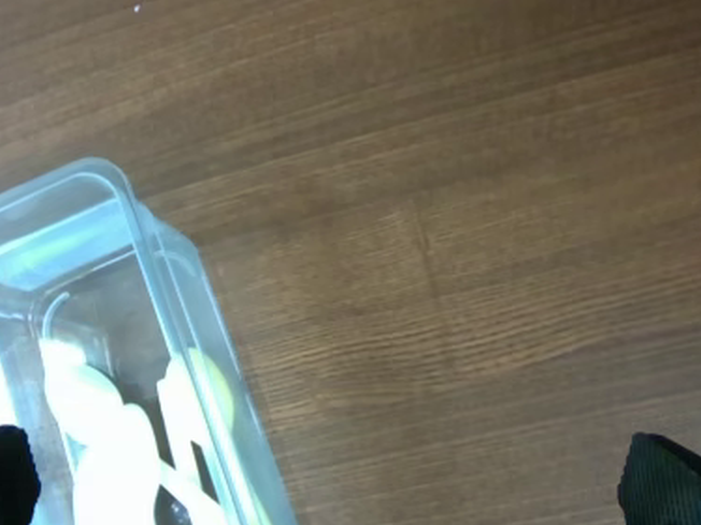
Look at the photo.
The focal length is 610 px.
Can you measure the point at 649,238 to the point at 546,75 in centimetres? Round it. ~10cm
What's the range from the camera to the point at 182,264 in centimetres? Round it. ~35cm
Could you work out the distance between the point at 161,169 and the point at 524,30 in centimetres? Round it. ~23cm
What's the camera's distance to the point at 71,350 in centimetres? Round it. ~35cm
Tell me the distance between the camera and the point at 161,169. Measure in centimetres. Round it. ~36cm
